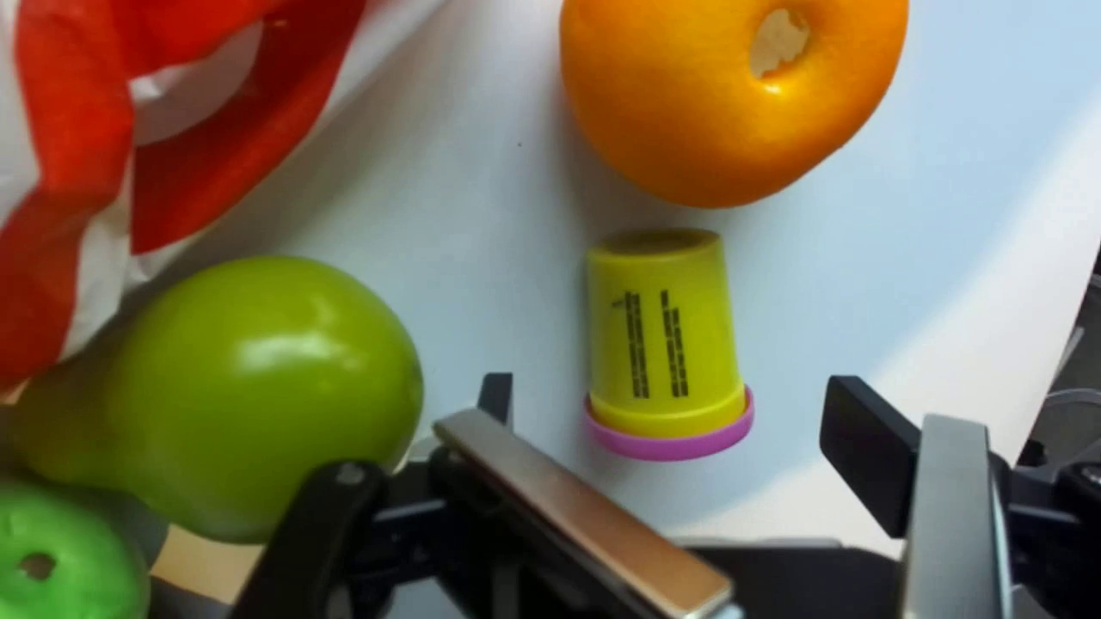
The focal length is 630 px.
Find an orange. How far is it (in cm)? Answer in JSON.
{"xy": [722, 104], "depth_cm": 12.4}
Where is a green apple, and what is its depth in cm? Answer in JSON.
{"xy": [61, 560], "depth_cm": 14.9}
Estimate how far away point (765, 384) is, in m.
0.231
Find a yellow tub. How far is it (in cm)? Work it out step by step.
Pixel: (662, 335)
Endpoints: (665, 231), (669, 440)
Span in pixels = √((669 − 665)² + (440 − 231)²) = 209 px
True span ≈ 6.0 cm
Distance = focal length × true span / span in pixels = 630 × 6.0 / 209 = 18.1 cm
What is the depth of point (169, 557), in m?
0.202
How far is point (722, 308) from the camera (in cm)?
17.8
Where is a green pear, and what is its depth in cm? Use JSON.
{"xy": [267, 388], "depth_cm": 13.2}
